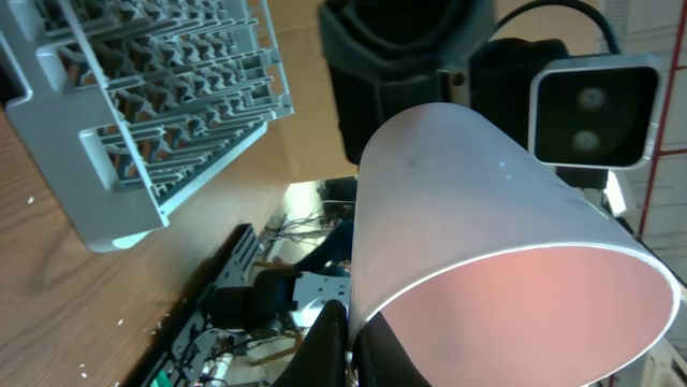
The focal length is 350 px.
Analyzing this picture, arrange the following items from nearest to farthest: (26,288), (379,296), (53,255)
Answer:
(379,296) < (26,288) < (53,255)

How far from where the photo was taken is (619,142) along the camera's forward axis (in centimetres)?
14.0

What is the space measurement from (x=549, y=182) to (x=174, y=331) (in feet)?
1.66

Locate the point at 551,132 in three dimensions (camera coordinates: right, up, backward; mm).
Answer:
(89, 27, -151)

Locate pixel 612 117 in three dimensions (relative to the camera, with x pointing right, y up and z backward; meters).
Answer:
(0.106, 0.030, -0.137)

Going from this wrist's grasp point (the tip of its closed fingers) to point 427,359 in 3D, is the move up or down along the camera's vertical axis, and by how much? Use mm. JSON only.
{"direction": "down", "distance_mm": 21}

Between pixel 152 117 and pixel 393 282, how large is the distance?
494 mm

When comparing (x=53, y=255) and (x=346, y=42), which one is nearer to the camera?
(x=346, y=42)

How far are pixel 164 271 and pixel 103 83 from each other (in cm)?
27.5

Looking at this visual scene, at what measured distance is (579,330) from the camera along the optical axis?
0.10 meters

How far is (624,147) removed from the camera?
13.9cm

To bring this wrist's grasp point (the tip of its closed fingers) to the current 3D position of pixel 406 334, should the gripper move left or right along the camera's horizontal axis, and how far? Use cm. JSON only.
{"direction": "right", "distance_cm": 2.2}

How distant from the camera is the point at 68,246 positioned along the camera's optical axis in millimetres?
350

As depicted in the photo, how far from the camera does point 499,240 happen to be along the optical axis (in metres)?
0.07

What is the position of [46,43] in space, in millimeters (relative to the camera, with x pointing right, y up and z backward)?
(-250, 126, -288)

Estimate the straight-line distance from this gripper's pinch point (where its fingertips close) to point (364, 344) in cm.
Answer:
2.7

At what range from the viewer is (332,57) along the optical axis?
0.427 feet

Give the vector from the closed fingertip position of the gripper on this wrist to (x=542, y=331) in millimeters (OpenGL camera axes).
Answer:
(62, -9, -12)

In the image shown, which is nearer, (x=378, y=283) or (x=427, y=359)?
(x=378, y=283)

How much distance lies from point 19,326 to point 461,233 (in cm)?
40.2

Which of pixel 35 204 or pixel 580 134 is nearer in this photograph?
pixel 580 134

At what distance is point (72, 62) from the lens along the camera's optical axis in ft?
0.98

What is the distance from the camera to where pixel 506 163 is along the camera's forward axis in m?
0.09

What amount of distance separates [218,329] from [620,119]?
54.2cm

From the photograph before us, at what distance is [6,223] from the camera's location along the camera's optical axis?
30.1cm

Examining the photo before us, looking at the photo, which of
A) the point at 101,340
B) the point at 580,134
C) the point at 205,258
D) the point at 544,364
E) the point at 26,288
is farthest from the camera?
the point at 205,258

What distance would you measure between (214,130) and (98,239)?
27.9cm
